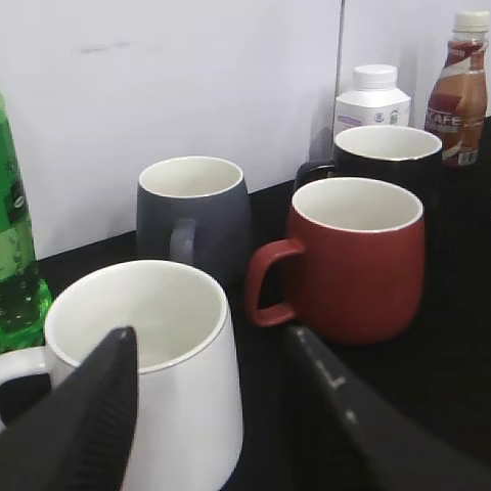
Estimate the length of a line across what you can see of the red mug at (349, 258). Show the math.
Actual size ≈ 9.3 cm
Edge pixels: (274, 242), (423, 275)
Size in the image = √((423 - 274)² + (275 - 242)²) = 153 px
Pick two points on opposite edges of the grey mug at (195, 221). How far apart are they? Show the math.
Actual size ≈ 8.4 cm
Edge pixels: (136, 221), (251, 221)
Size in the image = 251 - 136 = 115 px
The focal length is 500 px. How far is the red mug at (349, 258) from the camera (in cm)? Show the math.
Distance = focal length × actual size / size in the image = 500 × 9.3 / 153 = 30.4 cm
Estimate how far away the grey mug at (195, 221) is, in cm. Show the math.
Distance = focal length × actual size / size in the image = 500 × 8.4 / 115 = 36.5 cm
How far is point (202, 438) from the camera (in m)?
0.213
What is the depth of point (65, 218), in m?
0.435
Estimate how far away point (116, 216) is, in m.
0.461
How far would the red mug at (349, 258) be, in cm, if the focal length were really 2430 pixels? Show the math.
Distance = focal length × actual size / size in the image = 2430 × 9.3 / 153 = 147.7 cm
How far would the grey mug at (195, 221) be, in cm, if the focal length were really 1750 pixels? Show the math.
Distance = focal length × actual size / size in the image = 1750 × 8.4 / 115 = 127.8 cm
